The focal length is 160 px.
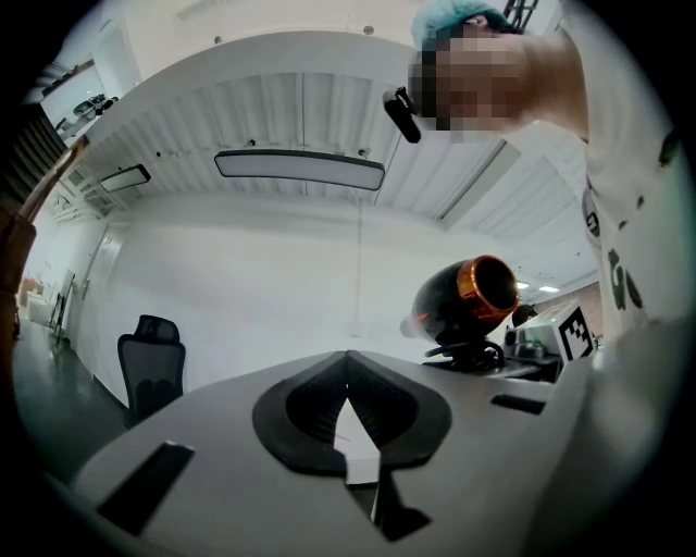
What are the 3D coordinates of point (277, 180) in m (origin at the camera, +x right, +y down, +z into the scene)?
(-0.643, -0.909, 1.356)

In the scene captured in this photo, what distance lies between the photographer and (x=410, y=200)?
1.49 metres

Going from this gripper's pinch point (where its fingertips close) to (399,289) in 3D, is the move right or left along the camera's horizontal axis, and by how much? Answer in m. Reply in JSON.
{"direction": "right", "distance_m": 0.432}

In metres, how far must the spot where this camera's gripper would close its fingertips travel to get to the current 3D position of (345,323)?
1.09

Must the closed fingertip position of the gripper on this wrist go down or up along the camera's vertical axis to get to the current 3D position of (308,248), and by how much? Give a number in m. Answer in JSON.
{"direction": "up", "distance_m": 0.283}

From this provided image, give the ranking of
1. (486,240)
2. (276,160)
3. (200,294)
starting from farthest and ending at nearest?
(486,240) > (200,294) > (276,160)

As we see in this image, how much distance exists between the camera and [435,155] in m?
1.02

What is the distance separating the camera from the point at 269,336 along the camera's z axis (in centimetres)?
105.7

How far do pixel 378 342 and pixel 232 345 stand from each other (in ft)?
3.51

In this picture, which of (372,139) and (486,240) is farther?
(486,240)

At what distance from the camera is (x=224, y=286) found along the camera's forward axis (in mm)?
1131

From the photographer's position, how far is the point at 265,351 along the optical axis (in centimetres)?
101.6

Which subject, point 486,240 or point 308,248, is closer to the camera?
point 308,248

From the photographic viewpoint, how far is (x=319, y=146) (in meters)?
1.06

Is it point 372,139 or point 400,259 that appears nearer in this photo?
point 372,139

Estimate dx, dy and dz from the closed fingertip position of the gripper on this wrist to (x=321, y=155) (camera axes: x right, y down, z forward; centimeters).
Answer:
(-15.1, -75.7, 71.0)

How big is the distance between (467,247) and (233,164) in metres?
2.29

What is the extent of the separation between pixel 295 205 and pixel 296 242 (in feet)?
1.41

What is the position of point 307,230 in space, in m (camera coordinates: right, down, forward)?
(-0.341, -0.406, 1.394)

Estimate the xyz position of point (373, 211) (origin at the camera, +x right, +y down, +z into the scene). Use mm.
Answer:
(276, -647, 1566)

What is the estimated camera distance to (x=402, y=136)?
3.086 ft

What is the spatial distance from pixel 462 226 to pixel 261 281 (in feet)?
6.91

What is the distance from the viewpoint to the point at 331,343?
3.594 ft

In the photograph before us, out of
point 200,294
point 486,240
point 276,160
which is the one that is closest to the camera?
point 276,160

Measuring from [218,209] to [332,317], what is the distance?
1.58 metres

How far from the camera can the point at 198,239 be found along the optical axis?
123.4 centimetres

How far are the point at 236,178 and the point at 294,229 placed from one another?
83.7 cm
